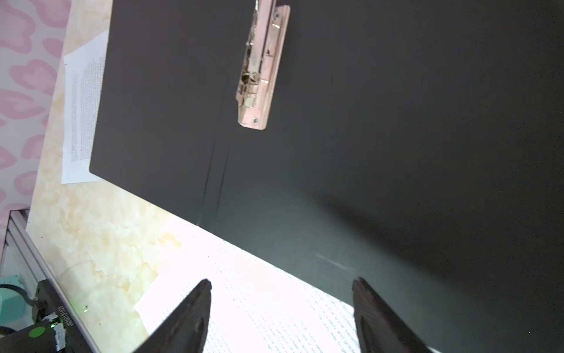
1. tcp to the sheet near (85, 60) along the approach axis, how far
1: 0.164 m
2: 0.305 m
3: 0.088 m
2
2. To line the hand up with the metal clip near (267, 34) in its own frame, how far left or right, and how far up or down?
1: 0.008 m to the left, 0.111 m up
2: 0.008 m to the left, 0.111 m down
1
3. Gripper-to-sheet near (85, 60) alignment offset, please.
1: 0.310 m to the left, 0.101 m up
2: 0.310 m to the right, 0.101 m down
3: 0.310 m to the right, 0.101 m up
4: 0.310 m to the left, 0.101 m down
1
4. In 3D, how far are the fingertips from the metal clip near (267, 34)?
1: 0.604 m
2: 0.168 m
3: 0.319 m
2
